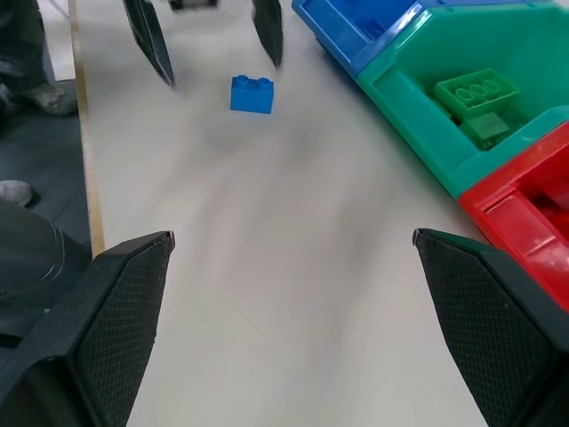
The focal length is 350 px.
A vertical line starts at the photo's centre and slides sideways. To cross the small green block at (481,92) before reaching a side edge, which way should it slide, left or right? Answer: Right.
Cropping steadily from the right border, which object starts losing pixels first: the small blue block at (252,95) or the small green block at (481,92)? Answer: The small green block.
